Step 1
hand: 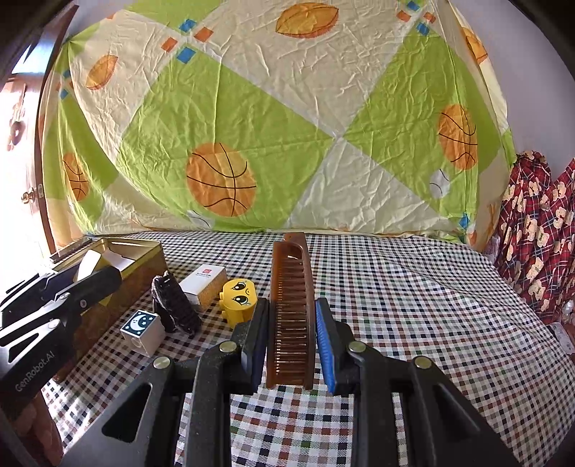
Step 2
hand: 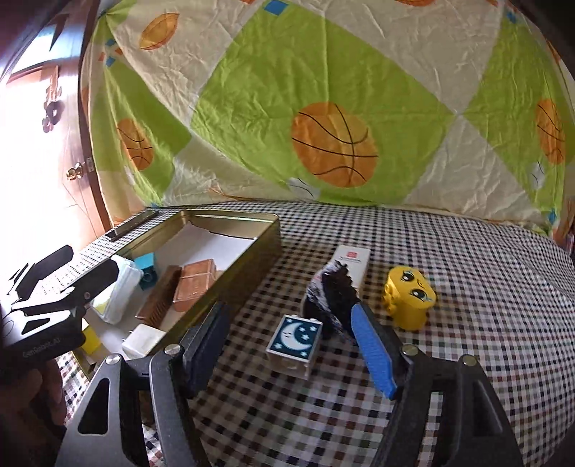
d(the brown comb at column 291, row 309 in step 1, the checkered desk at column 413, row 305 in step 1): 21.9 centimetres.
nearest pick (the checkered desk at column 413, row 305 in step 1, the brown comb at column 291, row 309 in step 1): The brown comb.
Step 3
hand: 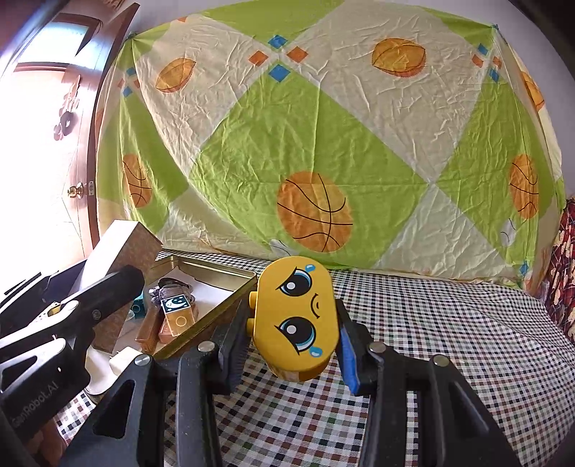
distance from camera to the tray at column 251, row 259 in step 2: 22.8 centimetres.
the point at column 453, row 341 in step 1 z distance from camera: 18.5 centimetres.
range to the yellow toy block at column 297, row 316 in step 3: 9.5 centimetres.
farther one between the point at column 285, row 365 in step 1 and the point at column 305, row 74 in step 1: The point at column 305, row 74 in step 1.
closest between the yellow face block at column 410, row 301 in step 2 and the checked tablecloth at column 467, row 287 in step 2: The yellow face block.
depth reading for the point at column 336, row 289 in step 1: 29.6 centimetres.
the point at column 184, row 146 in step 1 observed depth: 38.8 centimetres.
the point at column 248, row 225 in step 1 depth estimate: 46.9 centimetres.
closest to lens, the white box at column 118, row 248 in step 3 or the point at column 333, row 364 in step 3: The white box at column 118, row 248 in step 3.
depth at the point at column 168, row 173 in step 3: 49.2 centimetres.
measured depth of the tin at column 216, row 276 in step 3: 36.6 centimetres.
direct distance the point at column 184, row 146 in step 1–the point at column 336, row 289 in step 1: 40.3 centimetres.
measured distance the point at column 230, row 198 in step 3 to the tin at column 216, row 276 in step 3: 18.6 centimetres.
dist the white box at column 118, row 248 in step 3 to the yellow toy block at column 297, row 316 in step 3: 10.1 centimetres.
